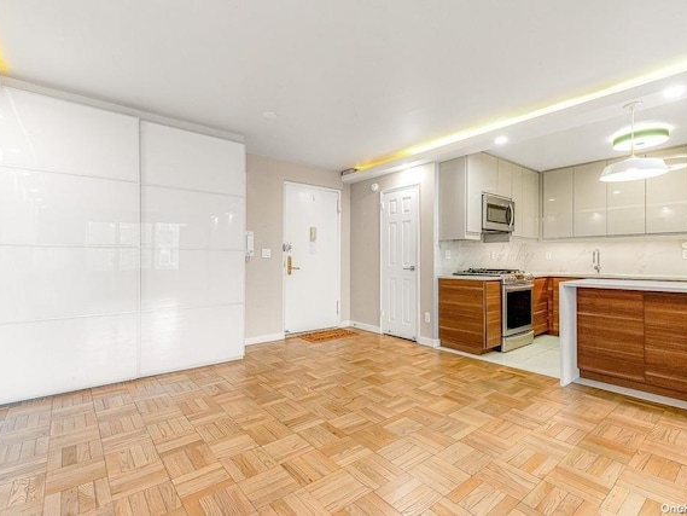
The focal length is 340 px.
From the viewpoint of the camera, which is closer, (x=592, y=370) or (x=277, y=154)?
(x=592, y=370)

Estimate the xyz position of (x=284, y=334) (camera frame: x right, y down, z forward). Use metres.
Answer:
(-0.84, 1.09, 4.84)

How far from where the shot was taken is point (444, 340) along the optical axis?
167 inches

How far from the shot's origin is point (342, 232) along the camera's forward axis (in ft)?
18.0

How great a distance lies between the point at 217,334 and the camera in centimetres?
374

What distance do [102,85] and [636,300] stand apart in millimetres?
4682

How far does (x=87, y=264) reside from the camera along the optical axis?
3002 millimetres

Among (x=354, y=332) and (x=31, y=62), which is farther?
(x=354, y=332)

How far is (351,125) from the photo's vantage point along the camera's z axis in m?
3.58

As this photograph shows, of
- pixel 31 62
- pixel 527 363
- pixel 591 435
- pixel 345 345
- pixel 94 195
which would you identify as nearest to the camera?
pixel 591 435

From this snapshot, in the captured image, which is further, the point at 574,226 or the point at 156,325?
the point at 574,226

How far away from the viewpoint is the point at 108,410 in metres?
2.62

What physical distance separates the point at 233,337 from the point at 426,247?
263 cm

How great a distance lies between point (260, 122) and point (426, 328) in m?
3.20

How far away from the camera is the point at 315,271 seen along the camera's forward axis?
519cm

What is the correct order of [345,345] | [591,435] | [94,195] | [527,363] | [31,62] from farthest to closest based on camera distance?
[345,345] → [527,363] → [94,195] → [31,62] → [591,435]

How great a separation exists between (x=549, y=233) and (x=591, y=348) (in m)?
2.94

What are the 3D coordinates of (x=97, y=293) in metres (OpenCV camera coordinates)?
(-2.17, 0.31, 3.04)

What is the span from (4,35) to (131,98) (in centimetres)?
87

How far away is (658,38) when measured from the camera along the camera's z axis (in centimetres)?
207

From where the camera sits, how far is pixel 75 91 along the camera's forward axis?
2.94m

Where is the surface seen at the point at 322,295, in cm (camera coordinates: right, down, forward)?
(-31, 58, 527)

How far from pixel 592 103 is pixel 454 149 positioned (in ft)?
4.53
